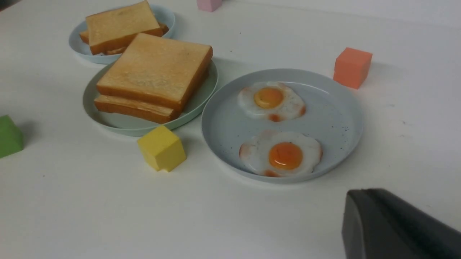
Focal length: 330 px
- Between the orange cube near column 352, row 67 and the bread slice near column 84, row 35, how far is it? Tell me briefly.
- Straight line: 45.5cm.
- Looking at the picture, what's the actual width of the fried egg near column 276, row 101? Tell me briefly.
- 8.6cm
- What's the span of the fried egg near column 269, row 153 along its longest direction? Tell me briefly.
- close to 9.0cm
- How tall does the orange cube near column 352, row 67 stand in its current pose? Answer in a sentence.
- It stands 3.7cm high.
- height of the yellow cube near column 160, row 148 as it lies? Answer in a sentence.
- Its top is 3.6cm up.
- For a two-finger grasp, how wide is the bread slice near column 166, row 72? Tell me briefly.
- Close to 11.9cm.
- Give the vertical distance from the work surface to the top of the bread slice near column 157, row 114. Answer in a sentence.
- It reaches 1.9cm.
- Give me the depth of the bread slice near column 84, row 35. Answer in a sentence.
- The camera is 57.9cm from the bread slice near column 84, row 35.
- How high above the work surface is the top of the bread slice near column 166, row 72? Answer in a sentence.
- It reaches 5.3cm.
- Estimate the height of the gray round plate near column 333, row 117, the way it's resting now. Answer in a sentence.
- Its top is 1.6cm up.
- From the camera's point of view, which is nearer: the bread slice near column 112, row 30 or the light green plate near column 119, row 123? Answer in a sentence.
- The light green plate is in front.
